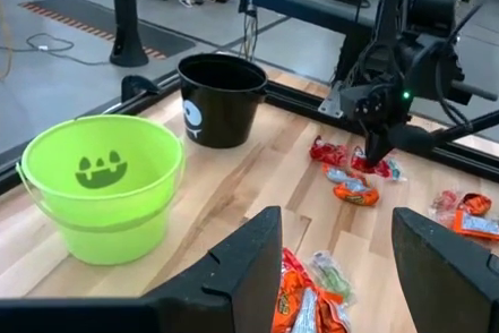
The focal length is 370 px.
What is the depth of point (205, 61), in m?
0.639
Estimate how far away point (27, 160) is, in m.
0.347
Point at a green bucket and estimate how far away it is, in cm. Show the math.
Pixel: (102, 164)
Endpoints: (74, 120), (156, 244)
Apparent span = √((156 - 74)² + (244 - 120)²) = 149 px
True span ≈ 16.8 cm
Distance from the camera = focal length × true span / apparent span = 370 × 16.8 / 149 = 41.7 cm
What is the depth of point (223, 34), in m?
3.484
